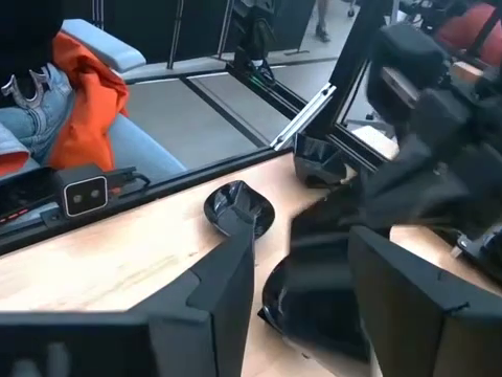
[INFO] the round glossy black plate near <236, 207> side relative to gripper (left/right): Left.
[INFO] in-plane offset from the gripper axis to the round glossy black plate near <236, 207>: 5.3cm left / 14.5cm down.
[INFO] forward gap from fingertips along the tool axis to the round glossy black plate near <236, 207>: 35.5cm.
